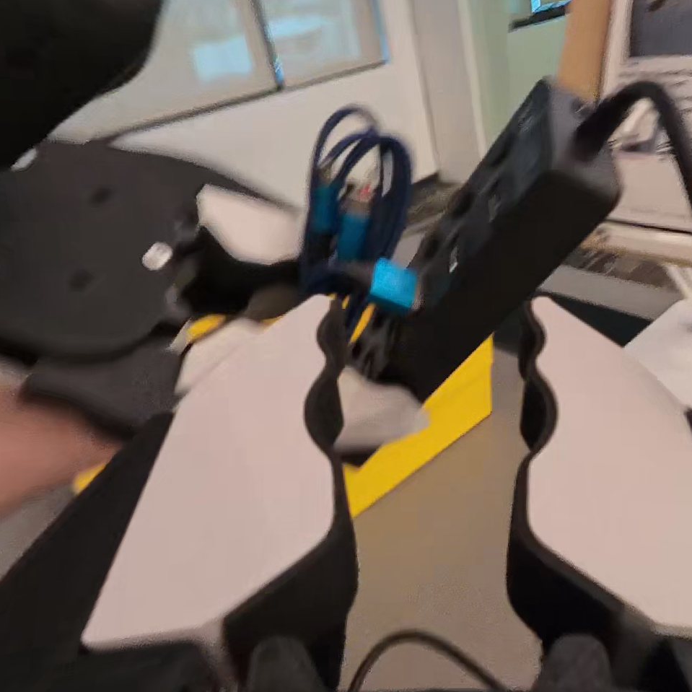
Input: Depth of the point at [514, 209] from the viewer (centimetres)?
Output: Around 14.2 cm
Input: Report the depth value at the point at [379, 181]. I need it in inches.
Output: Around 7.7 in
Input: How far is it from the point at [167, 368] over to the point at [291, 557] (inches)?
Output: Around 4.0 in
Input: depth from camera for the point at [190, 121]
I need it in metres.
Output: Around 2.851 m
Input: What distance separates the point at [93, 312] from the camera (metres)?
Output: Around 0.158 m
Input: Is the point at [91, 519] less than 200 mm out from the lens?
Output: Yep
